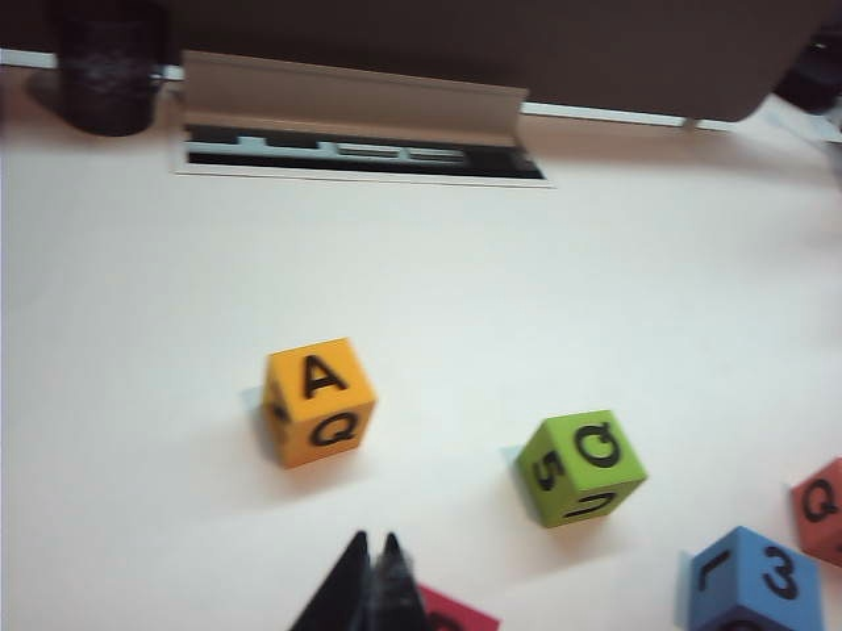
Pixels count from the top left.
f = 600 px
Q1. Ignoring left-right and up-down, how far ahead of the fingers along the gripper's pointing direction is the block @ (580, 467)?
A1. Looks like 20.3 centimetres.

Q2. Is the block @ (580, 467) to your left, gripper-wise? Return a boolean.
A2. False

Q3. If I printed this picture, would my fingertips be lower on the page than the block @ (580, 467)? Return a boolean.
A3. True.

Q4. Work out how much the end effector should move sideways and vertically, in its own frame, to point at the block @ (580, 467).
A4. The gripper should go 9.5 centimetres to the right and 17.0 centimetres down.

